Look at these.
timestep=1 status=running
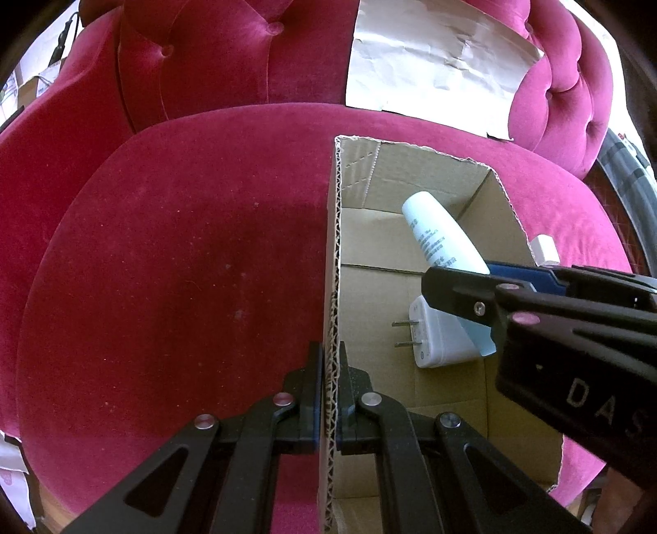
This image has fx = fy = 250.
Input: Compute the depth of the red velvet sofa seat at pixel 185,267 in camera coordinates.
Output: 6.6 inches
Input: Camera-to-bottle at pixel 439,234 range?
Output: 4.3 inches
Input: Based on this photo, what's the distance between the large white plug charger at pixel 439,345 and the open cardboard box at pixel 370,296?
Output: 2.2 inches
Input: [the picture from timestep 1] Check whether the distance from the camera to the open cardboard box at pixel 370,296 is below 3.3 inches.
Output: No
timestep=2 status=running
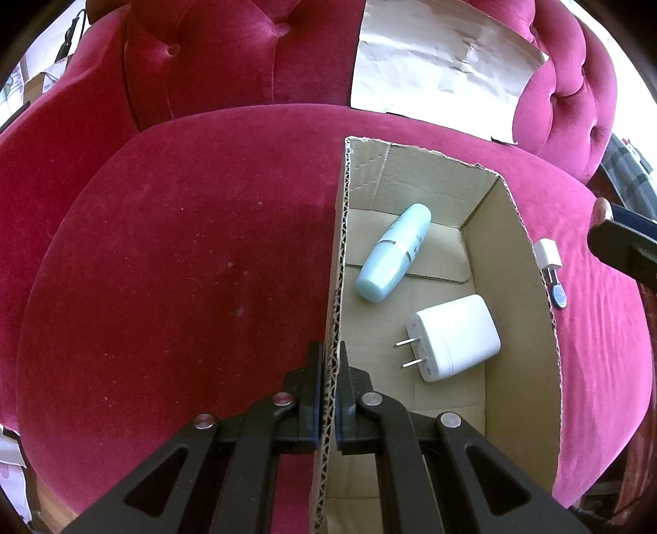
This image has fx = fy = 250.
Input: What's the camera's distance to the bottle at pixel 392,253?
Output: 5.7 inches
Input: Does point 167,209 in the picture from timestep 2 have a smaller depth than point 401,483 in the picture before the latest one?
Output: No
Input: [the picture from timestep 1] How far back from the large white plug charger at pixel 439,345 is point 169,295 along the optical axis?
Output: 1.3 inches
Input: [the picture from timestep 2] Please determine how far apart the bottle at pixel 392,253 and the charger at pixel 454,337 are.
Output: 2.4 inches
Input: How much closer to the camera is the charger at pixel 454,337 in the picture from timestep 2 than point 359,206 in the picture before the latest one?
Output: 2.5 inches
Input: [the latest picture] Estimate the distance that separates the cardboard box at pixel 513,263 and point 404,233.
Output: 3.0 inches
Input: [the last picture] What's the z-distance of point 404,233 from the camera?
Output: 6.1 inches
